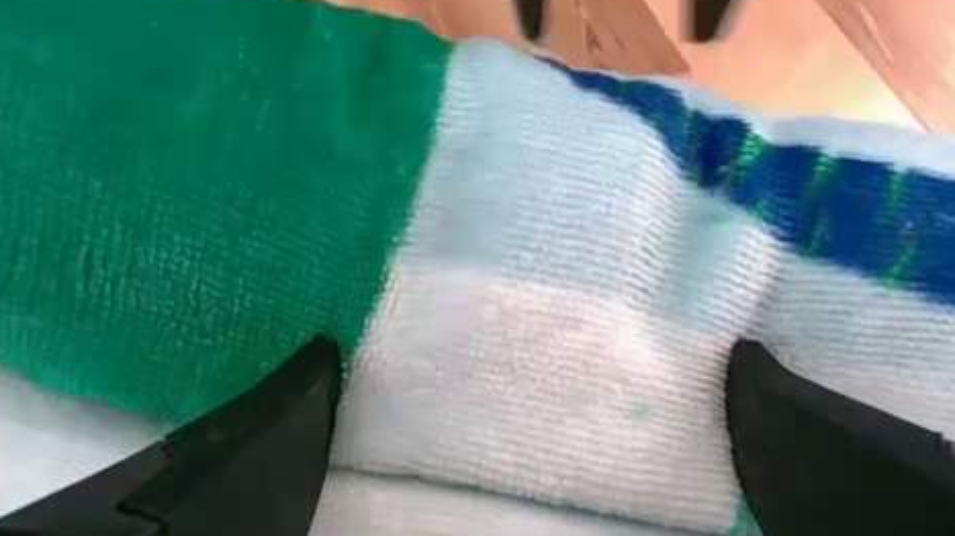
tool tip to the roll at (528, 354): 0.8 centimeters
